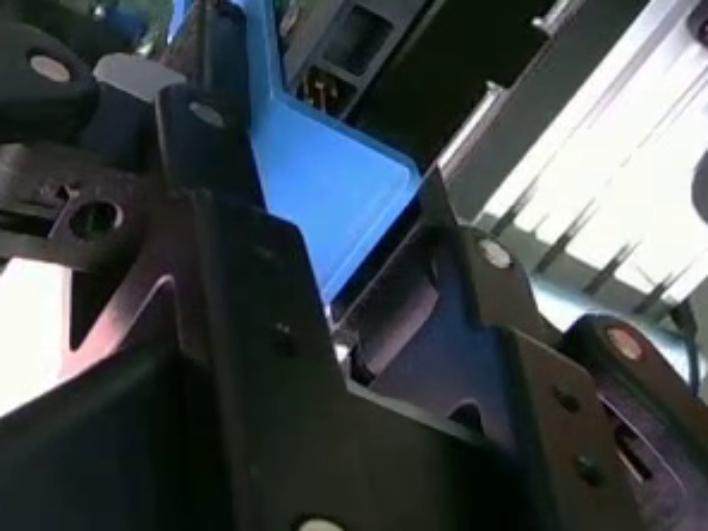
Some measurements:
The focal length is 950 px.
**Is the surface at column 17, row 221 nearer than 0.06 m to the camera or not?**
no

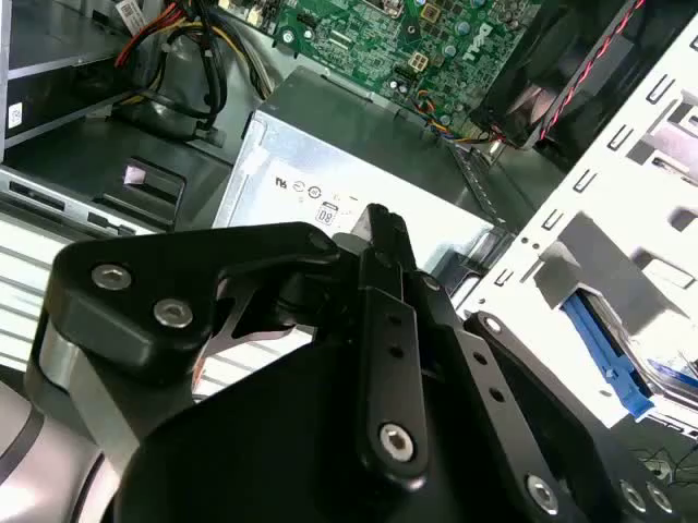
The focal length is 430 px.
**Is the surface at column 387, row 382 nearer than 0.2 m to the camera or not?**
yes

